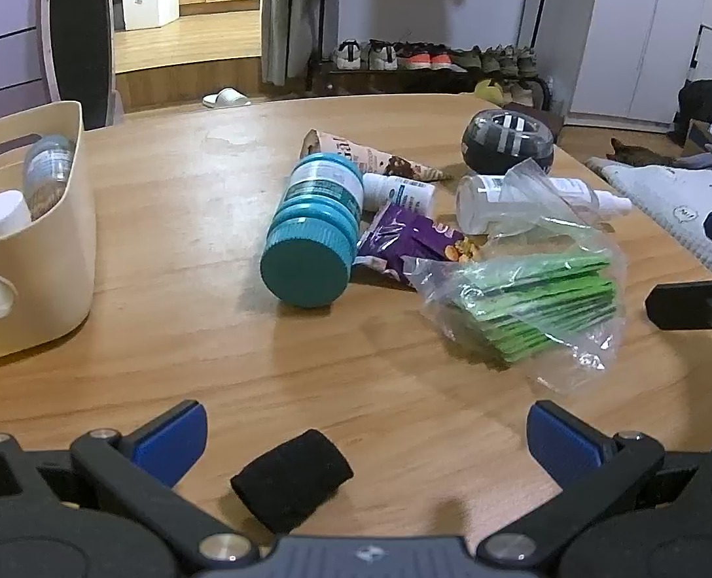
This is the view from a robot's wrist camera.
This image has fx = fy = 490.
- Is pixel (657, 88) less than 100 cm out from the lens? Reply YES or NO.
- NO
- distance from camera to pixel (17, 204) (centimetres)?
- 17.6 cm
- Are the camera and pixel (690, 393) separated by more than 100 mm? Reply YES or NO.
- YES
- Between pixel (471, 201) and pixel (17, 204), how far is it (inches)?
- 9.8 in
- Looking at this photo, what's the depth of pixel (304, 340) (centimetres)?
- 23.1 cm
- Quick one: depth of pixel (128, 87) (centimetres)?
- 184.0 cm
